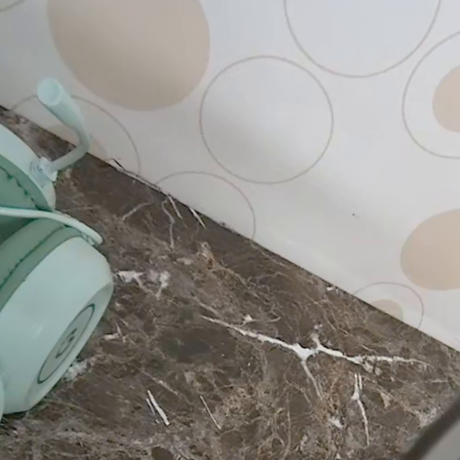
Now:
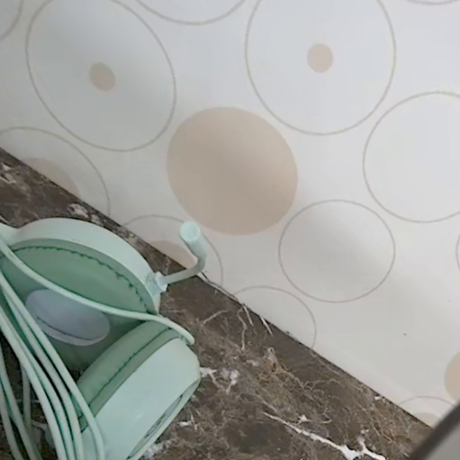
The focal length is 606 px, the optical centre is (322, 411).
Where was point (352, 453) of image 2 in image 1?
[306, 351]
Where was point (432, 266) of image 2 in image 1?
[377, 131]
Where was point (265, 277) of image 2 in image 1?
[189, 161]
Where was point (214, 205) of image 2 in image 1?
[116, 76]
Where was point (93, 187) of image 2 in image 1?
out of view
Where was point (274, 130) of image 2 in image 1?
out of view
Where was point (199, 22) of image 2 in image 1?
out of view
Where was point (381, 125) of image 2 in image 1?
out of view
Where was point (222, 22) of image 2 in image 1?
out of view
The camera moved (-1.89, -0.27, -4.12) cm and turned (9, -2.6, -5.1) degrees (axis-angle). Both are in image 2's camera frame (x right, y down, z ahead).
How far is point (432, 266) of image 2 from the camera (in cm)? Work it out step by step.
Match in image 1: (377, 131)
Lens distortion: small, but non-square pixels can throw off triangulation
Depth ≈ 55.0 cm
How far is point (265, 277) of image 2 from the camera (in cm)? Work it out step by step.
Match in image 1: (189, 161)
Lens distortion: small, but non-square pixels can throw off triangulation
Depth ≈ 56.6 cm
